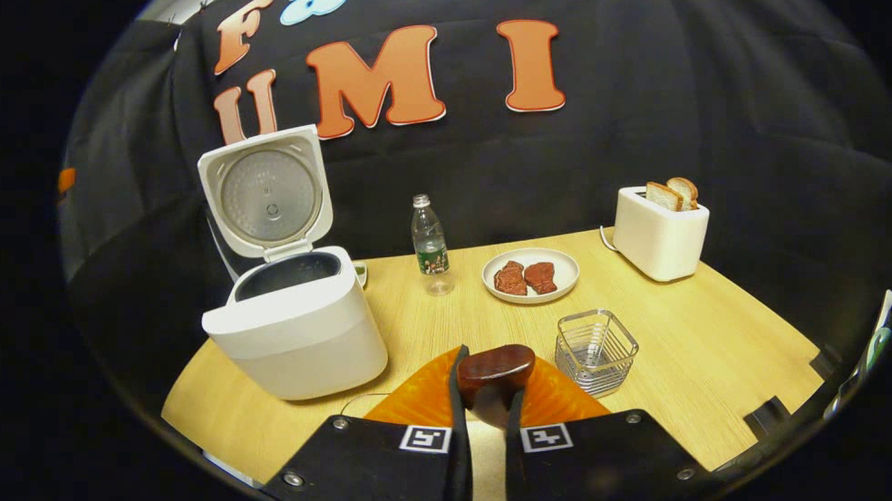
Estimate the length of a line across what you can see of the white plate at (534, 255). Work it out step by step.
Actual span ≈ 20.5 cm
Edge pixels: (480, 275), (578, 275)
Span in the image = 578 − 480 = 98 px
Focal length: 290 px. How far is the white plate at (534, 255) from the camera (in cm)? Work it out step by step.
Depth = focal length × actual span ÷ span in the image = 290 × 20.5 ÷ 98 = 60.7 cm
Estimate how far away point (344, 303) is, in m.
0.268
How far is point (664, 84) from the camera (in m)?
0.670
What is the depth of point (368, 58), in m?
0.600
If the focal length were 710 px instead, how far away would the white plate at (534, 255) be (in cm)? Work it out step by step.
Depth = focal length × actual span ÷ span in the image = 710 × 20.5 ÷ 98 = 148.5 cm
